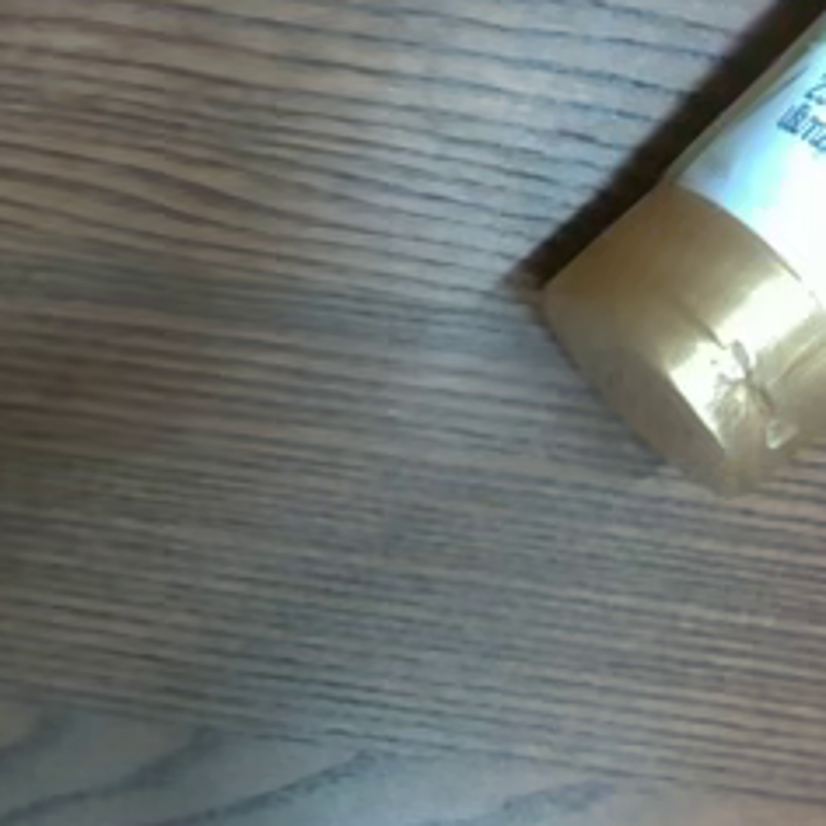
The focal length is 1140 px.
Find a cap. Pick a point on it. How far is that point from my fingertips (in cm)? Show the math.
Where the fingertips would meet: pixel (268, 823), depth ≈ 9.5 cm
Cap: pixel (701, 334), depth ≈ 16.8 cm
Ahead = object depth - fingertip depth = 16.8 - 9.5 = 7.3 cm
Right of the fingertips ≈ 6.3 cm
Down from the fingertips ≈ -4.7 cm
Straight-line distance = sqrt(ahead^2 + right^2 + down^2) = sqrt(7.3^2 + 6.3^2 + (-4.7)^2) = 10.7 cm
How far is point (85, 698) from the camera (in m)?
0.231
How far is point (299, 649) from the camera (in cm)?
22.8
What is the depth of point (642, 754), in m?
0.230
